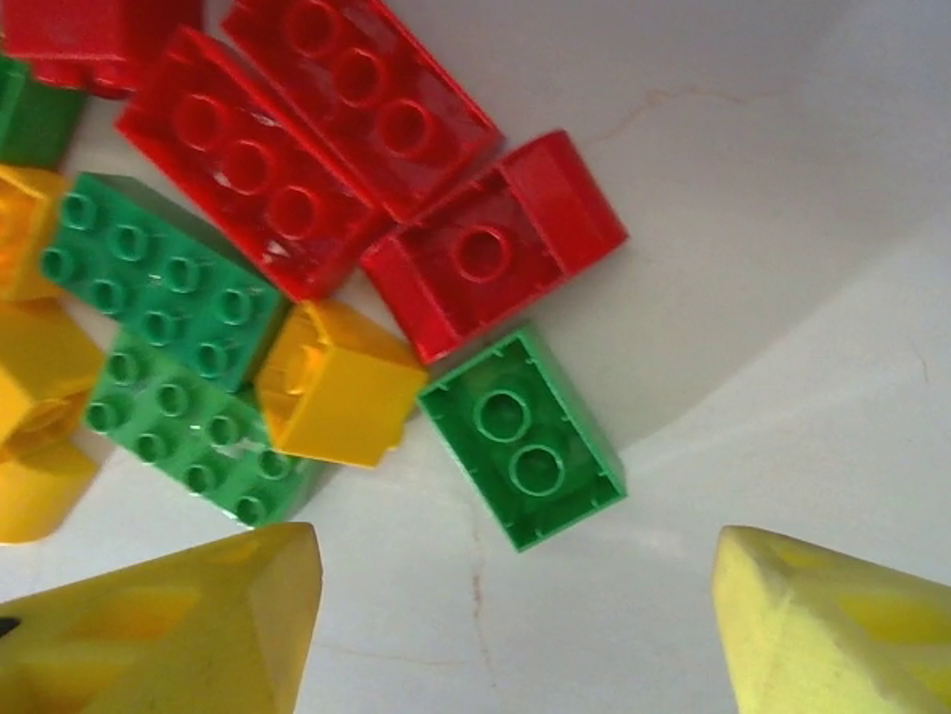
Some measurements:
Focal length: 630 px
If you flipped this picture across its vertical axis, on which side of the red lego at (524, 226) would the small green brick at (189, 429) be: left or right? Right.
Of the small green brick at (189, 429) or the red lego at (524, 226), which would a right-moving sweep hit last? The red lego.
Rejecting the object shown lower in the frame, which of the small green brick at (189, 429) or the red lego at (524, 226) would be chosen? The red lego.
Would the small green brick at (189, 429) have a bigger row number than the red lego at (524, 226) in an image array where row 0 is the top? Yes.
